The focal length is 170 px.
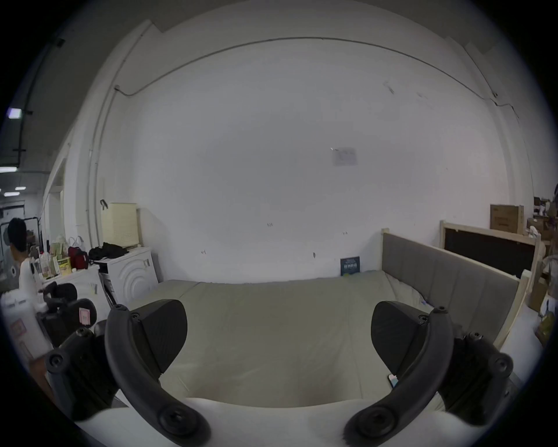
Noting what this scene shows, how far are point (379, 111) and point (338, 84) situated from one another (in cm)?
47.4

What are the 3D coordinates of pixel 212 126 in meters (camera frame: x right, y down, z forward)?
(-0.624, -0.908, 1.298)

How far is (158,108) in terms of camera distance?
1330 millimetres

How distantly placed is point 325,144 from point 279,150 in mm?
390

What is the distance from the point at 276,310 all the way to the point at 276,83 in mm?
1882

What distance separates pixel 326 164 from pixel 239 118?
88.4 centimetres

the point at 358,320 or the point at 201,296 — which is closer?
the point at 358,320

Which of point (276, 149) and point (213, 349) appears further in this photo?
point (276, 149)

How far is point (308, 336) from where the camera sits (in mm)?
622

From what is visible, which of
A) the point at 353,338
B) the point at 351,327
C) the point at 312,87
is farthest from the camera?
the point at 312,87

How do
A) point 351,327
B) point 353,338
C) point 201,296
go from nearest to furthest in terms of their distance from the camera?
point 353,338
point 351,327
point 201,296

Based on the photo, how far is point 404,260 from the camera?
0.851 meters

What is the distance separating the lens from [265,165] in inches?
50.91

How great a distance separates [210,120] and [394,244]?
1.890 m

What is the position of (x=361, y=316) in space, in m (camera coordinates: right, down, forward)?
(0.414, 0.467, 0.682)

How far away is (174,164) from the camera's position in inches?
53.50

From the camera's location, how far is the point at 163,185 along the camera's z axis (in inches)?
54.62

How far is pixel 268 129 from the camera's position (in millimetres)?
1264

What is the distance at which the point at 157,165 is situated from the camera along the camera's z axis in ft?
4.516

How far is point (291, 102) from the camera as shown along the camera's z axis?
1226 mm

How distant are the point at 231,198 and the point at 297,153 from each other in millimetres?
664

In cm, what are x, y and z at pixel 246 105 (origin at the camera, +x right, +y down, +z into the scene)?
(-29.8, -109.1, 125.7)

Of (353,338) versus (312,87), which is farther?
(312,87)
